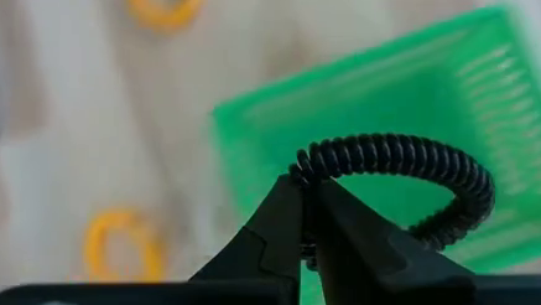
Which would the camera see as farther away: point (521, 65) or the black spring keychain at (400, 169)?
Point (521, 65)
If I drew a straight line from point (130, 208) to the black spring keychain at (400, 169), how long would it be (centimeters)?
18.9 cm
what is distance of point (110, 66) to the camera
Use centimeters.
25.3 cm
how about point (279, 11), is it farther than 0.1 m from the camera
Yes
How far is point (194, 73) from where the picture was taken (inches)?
9.8 in
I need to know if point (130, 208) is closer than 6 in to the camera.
No
